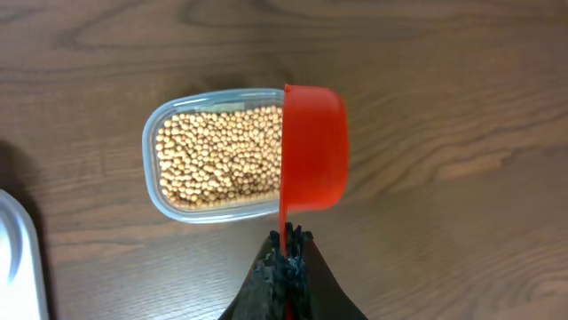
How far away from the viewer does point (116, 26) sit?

Maybe 33.6 centimeters.

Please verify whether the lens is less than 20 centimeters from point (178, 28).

no

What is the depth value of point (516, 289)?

Maybe 37.5 centimeters.

